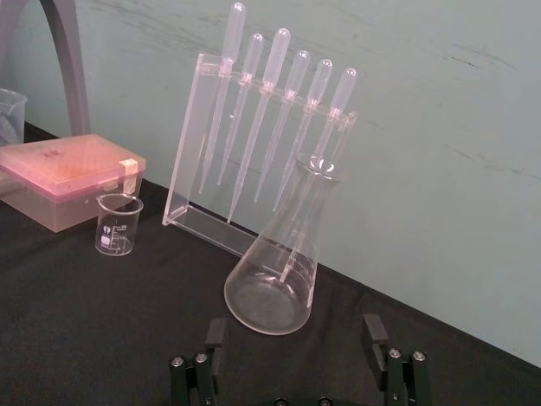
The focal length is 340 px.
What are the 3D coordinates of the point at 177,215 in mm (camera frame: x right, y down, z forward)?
(-110, 15, 407)

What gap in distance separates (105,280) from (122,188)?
0.123 meters

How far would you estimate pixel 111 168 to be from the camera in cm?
35.8

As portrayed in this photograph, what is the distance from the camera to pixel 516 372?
355 mm

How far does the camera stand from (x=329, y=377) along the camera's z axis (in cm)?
27.8

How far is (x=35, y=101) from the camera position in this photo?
33.05 inches

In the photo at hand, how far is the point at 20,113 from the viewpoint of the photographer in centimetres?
40.4

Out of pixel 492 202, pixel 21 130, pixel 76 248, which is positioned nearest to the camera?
pixel 76 248

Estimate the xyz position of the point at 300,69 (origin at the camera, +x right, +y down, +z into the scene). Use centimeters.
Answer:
(2.8, -12.4, 31.7)

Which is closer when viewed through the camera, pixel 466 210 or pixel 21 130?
pixel 21 130

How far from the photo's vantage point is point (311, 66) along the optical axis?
599 mm

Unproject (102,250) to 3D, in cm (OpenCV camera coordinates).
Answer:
(-15.8, 4.5, 32.1)

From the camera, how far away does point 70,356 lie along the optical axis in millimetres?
228

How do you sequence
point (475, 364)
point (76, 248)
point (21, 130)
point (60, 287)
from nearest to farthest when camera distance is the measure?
point (60, 287)
point (76, 248)
point (475, 364)
point (21, 130)

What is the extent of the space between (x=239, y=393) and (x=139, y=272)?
143 millimetres

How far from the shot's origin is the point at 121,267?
0.314 metres

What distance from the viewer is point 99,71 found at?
2.487 ft

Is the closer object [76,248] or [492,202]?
[76,248]

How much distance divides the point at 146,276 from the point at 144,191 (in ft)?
0.523

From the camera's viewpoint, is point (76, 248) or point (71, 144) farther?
point (71, 144)

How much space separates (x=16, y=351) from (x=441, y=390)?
1.112 ft

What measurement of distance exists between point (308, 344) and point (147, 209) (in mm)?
242

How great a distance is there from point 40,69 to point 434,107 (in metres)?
0.859
